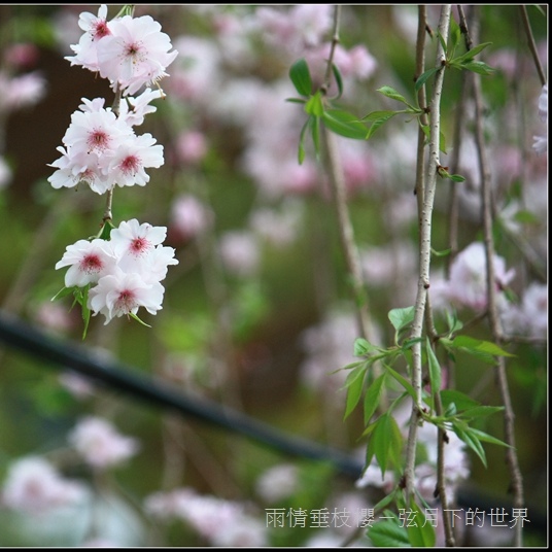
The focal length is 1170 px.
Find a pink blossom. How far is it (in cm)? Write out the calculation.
Position in the image: (208, 517)
Edges: (147, 496), (265, 537)
Span in the image = √((265 - 147)² + (537 - 496)²) = 125 px
Actual span ≈ 8.6 cm
Distance = focal length · actual span / span in the image = 1170 · 8.6 / 125 = 80.5 cm
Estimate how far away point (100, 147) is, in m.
0.475
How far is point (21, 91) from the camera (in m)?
0.799
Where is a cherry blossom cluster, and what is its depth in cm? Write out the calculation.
Position in the image: (116, 166)
Edges: (110, 320), (119, 18)
Span in the image = √((119 - 110)² + (320 - 18)²) = 302 px
Actual span ≈ 12.4 cm
Distance = focal length · actual span / span in the image = 1170 · 12.4 / 302 = 48.0 cm
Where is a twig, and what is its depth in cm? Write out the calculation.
Position in the image: (492, 305)
Edges: (476, 74), (521, 544)
Span in the image = √((521 - 476)² + (544 - 74)²) = 472 px
Actual span ≈ 22.6 cm
Distance = focal length · actual span / span in the image = 1170 · 22.6 / 472 = 56.0 cm
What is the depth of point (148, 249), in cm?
48.0
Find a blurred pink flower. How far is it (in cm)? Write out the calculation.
Position in the image: (38, 487)
Edges: (4, 483), (84, 492)
Span in the image = √((84 - 4)² + (492 - 483)²) = 81 px
Actual span ≈ 5.6 cm
Distance = focal length · actual span / span in the image = 1170 · 5.6 / 81 = 80.9 cm
